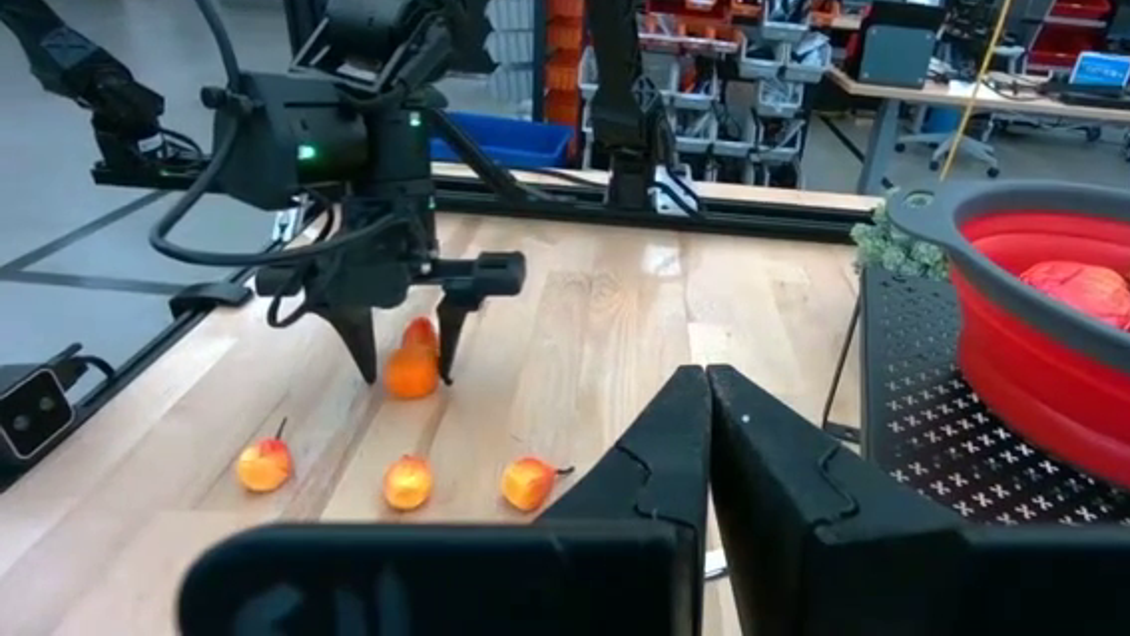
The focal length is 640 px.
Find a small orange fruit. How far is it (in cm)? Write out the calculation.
Pixel: (409, 477)
Opposite edges: (407, 455), (407, 509)
Size in pixels = 509 − 455 = 54 px
Real size ≈ 3.1 cm
Distance = focal length × real size / size in pixels = 640 × 3.1 / 54 = 36.7 cm
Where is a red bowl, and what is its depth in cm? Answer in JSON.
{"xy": [1127, 405], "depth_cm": 22.7}
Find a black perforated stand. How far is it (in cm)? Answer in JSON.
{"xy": [945, 447], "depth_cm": 27.7}
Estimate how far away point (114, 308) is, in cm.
202.5
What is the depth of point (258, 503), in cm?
38.3
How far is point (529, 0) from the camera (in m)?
2.912
